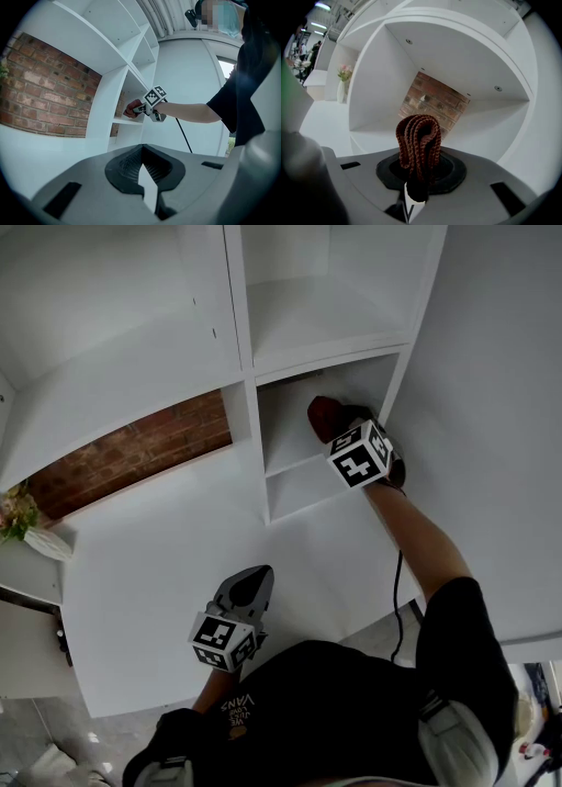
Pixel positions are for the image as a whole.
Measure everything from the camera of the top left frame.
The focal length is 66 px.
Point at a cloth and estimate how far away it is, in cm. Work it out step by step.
Pixel: (130, 108)
Opposite edges: (129, 117), (138, 99)
Span in pixels = sqrt((138 - 129)^2 + (117 - 99)^2) = 20 px
Real span: about 12.5 cm
Depth = focal length * real span / span in pixels = 66 * 12.5 / 20 = 41.2 cm
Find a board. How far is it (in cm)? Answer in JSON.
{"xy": [127, 121], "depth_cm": 33.1}
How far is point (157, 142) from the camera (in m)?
0.702
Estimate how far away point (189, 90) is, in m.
0.644
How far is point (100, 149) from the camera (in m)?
0.232
